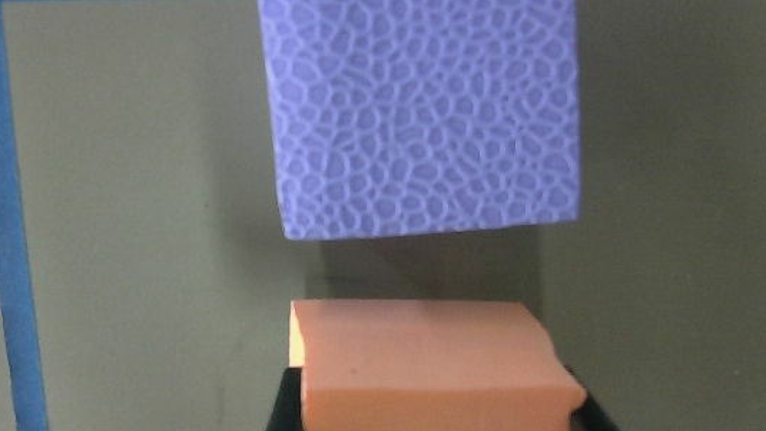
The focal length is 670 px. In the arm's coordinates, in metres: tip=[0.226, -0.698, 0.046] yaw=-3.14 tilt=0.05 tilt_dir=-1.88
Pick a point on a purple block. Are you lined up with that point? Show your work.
Purple block: pixel (420, 30)
Spot straight below the gripper: (431, 399)
Offset right in the image: about -0.003 m
Offset up in the image: about 0.082 m
Image right, in the arm's axes = (cos(yaw), sin(yaw)) = (cos(-3.14), sin(-3.14)) = (-1.000, -0.002)
Image up, in the arm's axes = (-sin(yaw), cos(yaw)) = (0.002, -1.000)
Move = offset right * image right + offset up * image up = -0.003 * (-1.000, -0.002) + 0.082 * (0.002, -1.000) = (0.003, -0.082) m
Goal = tip + move = (0.226, -0.698) + (0.003, -0.082) = (0.229, -0.780) m
Length of the move = sqrt(0.003^2 + (-0.082)^2) = 0.082 m
Lined up (within 0.02 m)? 0.082 >= 0.02, so no
